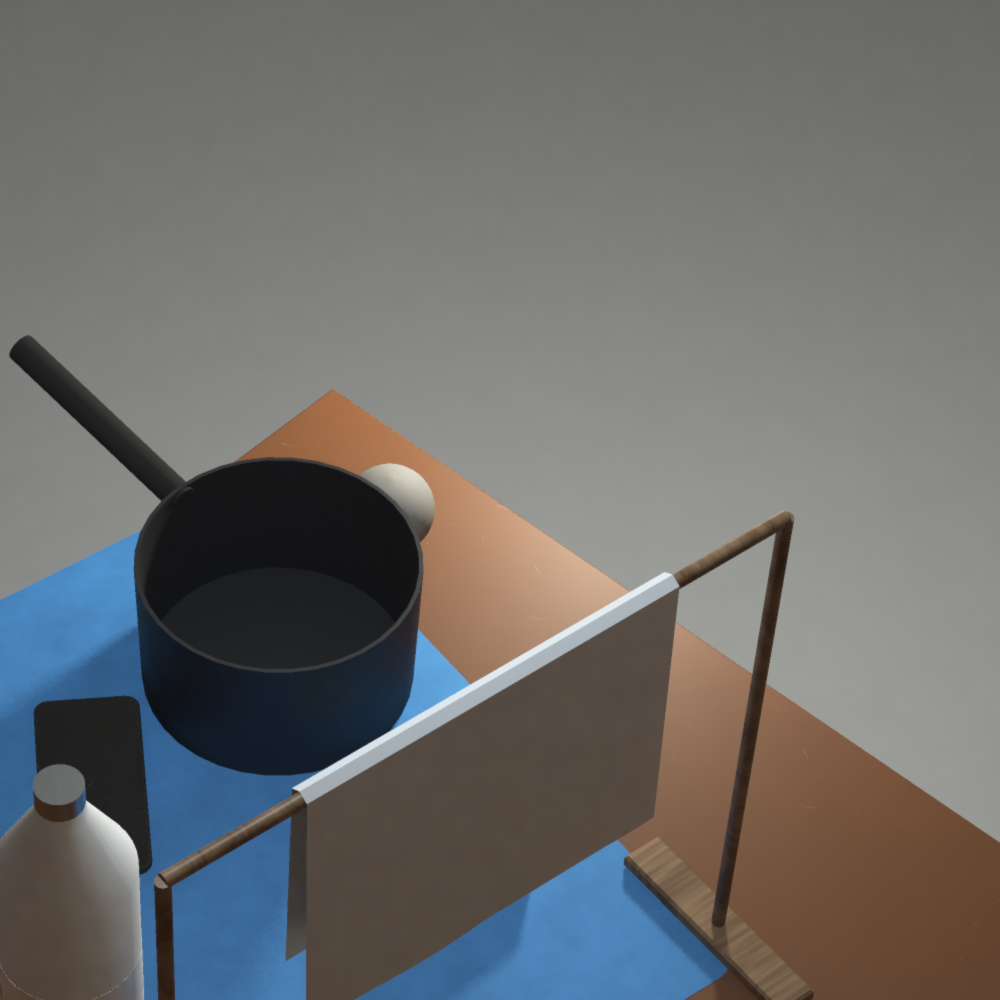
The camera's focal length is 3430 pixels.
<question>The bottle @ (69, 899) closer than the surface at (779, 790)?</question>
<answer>yes</answer>
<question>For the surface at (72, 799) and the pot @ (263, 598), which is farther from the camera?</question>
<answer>the pot @ (263, 598)</answer>
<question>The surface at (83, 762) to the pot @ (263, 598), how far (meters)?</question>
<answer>0.20 m</answer>
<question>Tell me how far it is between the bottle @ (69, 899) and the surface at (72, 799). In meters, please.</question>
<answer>0.07 m</answer>
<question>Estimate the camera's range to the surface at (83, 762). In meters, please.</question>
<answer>2.37 m</answer>
